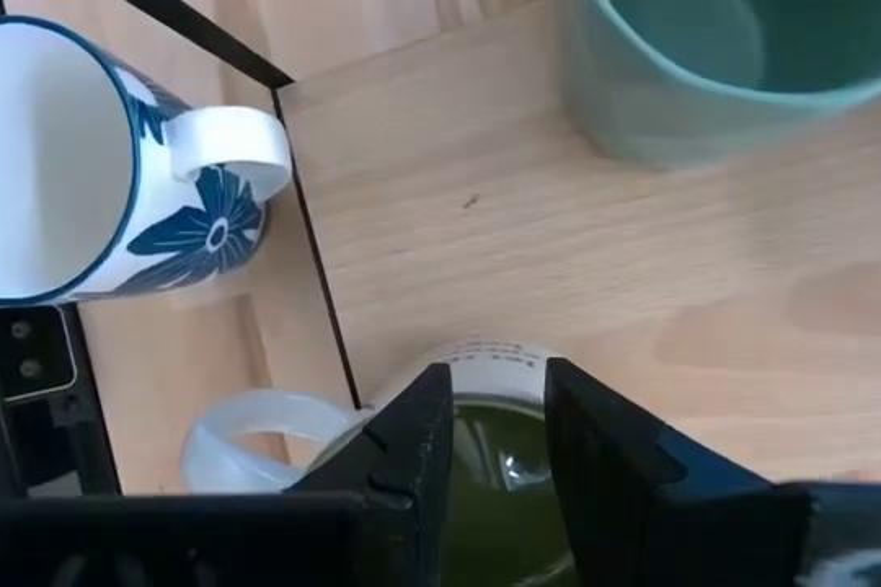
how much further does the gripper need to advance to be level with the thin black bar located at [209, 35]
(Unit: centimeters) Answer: 8.8
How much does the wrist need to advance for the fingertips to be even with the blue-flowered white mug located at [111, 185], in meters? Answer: 0.057
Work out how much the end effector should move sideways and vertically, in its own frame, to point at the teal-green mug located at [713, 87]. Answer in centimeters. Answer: right by 3.7, up by 5.8
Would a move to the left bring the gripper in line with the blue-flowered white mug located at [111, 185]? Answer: yes
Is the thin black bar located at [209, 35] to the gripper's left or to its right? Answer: left
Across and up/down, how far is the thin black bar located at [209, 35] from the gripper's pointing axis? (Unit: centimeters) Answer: left by 8.7, up by 7.4
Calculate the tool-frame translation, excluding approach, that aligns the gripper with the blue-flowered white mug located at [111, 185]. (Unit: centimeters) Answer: left by 10.9, up by 3.2
